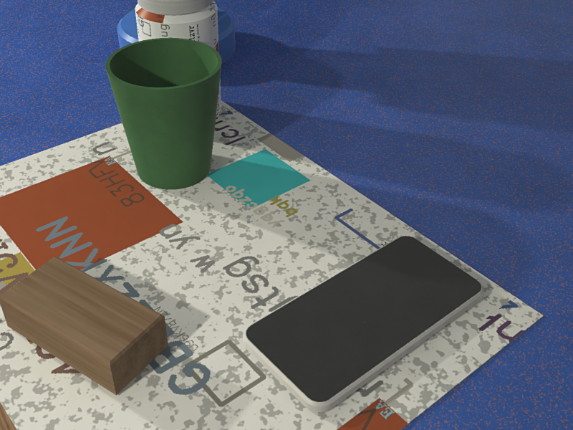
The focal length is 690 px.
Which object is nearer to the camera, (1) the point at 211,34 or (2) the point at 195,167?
(2) the point at 195,167

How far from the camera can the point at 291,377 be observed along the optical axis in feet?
1.306

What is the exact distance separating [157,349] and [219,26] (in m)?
0.413

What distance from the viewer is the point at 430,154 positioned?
0.603 meters

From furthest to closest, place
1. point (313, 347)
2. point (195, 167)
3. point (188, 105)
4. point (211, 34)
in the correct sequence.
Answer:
point (211, 34) > point (195, 167) > point (188, 105) > point (313, 347)

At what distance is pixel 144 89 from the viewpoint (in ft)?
1.583

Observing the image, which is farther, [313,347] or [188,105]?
[188,105]

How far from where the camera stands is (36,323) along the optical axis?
0.404 m

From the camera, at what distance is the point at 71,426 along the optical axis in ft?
1.243

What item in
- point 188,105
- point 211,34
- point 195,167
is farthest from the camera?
point 211,34

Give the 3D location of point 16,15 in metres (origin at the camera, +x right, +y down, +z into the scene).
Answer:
(-0.321, -0.237, 0.818)

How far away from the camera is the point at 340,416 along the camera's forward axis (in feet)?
1.271

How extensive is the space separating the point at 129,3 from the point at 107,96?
23.5 centimetres

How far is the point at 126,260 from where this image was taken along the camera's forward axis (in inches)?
19.08

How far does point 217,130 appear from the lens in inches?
24.52

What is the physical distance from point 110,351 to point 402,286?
0.193 m

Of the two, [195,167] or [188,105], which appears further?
[195,167]

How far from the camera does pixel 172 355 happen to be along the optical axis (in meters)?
0.419

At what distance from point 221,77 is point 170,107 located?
8.74 inches

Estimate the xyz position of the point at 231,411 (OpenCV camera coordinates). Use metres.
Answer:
(-0.031, 0.111, 0.388)

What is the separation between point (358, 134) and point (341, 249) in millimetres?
162

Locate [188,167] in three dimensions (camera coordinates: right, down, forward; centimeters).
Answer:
(-7.7, -3.7, 53.9)

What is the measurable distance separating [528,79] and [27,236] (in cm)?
51.7
